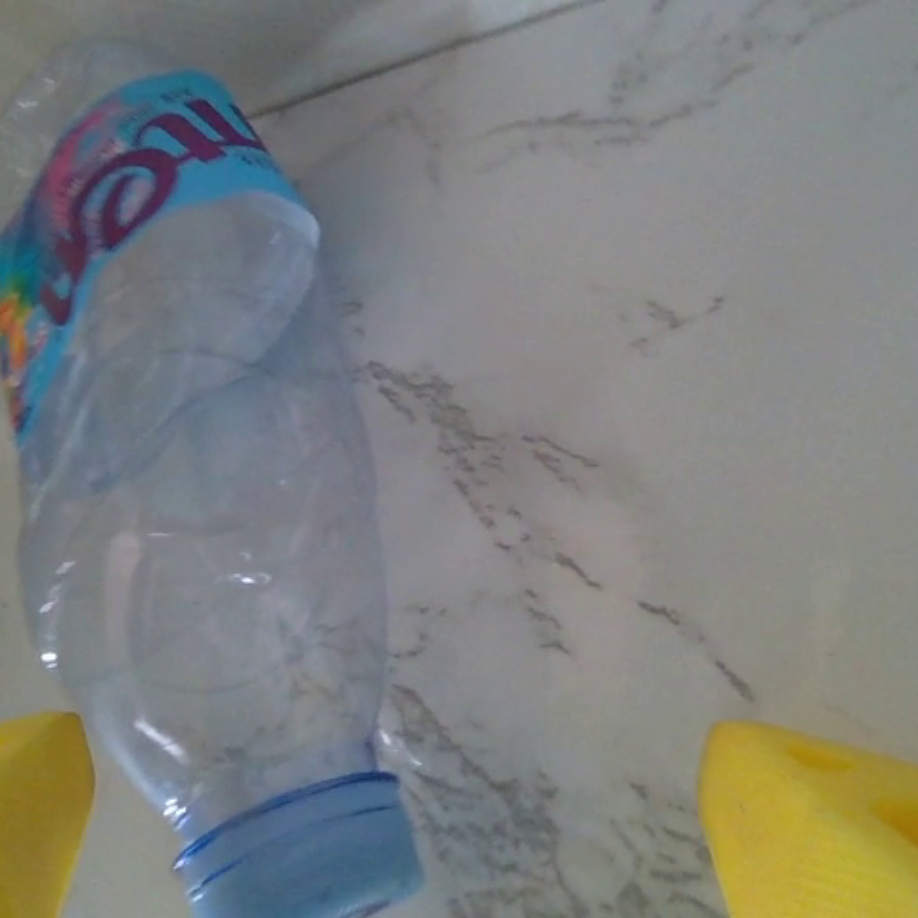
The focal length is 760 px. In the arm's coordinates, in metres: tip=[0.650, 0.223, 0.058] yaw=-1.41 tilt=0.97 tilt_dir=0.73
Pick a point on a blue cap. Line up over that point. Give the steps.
Blue cap: pixel (322, 850)
Spot straight below the gripper: (528, 750)
Error right in the image ≈ -0.007 m
Error up in the image ≈ -0.010 m
Image right, in the arm's axes = (cos(yaw), sin(yaw)) = (cos(-1.41), sin(-1.41)) = (0.160, -0.987)
Image up, in the arm's axes = (-sin(yaw), cos(yaw)) = (0.987, 0.160)
Move = error right × image right + error up × image up = -0.007 × (0.160, -0.987) + (-0.010) × (0.987, 0.160) = (-0.011, 0.005) m
Target = tip + move = (0.650, 0.223) + (-0.011, 0.005) = (0.639, 0.228) m
Distance to move = √((-0.011)² + 0.005²) = 0.012 m
Lined up to begin with (within 0.02 m)? 0.012 < 0.02, so yes
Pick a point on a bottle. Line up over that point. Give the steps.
Bottle: pixel (203, 565)
Spot straight below the gripper: (528, 750)
Error right in the image ≈ -0.033 m
Error up in the image ≈ 0.028 m
Image right, in the arm's axes = (cos(yaw), sin(yaw)) = (cos(-1.41), sin(-1.41)) = (0.160, -0.987)
Image up, in the arm's axes = (-sin(yaw), cos(yaw)) = (0.987, 0.160)
Move = error right × image right + error up × image up = -0.033 × (0.160, -0.987) + 0.028 × (0.987, 0.160) = (0.022, 0.037) m
Target = tip + move = (0.650, 0.223) + (0.022, 0.037) = (0.672, 0.260) m
Distance to move = √(0.022² + 0.037²) = 0.043 m
Lined up to begin with (within 0.02 m)? 0.043 ≥ 0.02, so no
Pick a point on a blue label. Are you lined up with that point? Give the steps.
Blue label: pixel (165, 144)
Spot straight below the gripper: (528, 750)
Error right in the image ≈ -0.045 m
Error up in the image ≈ 0.110 m
Image right, in the arm's axes = (cos(yaw), sin(yaw)) = (cos(-1.41), sin(-1.41)) = (0.160, -0.987)
Image up, in the arm's axes = (-sin(yaw), cos(yaw)) = (0.987, 0.160)
Move = error right × image right + error up × image up = -0.045 × (0.160, -0.987) + 0.110 × (0.987, 0.160) = (0.101, 0.062) m
Target = tip + move = (0.650, 0.223) + (0.101, 0.062) = (0.751, 0.285) m
Distance to move = √(0.101² + 0.062²) = 0.119 m
Lined up (within 0.02 m)? 0.119 ≥ 0.02, so no
